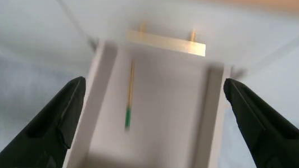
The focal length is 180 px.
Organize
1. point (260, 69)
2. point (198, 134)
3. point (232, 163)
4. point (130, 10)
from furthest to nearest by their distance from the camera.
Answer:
1. point (232, 163)
2. point (198, 134)
3. point (260, 69)
4. point (130, 10)

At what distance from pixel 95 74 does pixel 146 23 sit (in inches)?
8.34

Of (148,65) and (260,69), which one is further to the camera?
(148,65)

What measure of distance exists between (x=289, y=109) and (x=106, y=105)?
0.591 metres

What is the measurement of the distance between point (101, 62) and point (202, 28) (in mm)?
274

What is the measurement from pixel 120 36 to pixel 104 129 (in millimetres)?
313

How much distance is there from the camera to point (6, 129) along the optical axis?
92.3 cm

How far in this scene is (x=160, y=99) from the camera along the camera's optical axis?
22.60 inches

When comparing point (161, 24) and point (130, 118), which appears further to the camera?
point (130, 118)

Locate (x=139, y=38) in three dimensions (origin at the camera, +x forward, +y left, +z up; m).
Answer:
(0.347, 0.019, 0.086)

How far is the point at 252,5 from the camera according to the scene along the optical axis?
0.681ft

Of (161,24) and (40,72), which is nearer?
(161,24)

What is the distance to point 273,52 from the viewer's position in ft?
1.043

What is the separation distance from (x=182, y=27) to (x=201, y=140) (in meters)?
0.349

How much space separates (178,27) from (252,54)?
0.490 ft

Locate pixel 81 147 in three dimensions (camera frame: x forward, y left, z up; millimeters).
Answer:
(475, 181, -168)

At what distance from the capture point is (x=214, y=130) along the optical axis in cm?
42.5

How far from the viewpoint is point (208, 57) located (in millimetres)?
384

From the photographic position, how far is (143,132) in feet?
1.828

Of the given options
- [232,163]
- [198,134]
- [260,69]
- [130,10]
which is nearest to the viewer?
[130,10]

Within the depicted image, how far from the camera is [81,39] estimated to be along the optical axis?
0.427 m

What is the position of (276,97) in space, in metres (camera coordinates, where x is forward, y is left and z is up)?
(0.528, -0.358, -0.038)

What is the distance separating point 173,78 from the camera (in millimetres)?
585
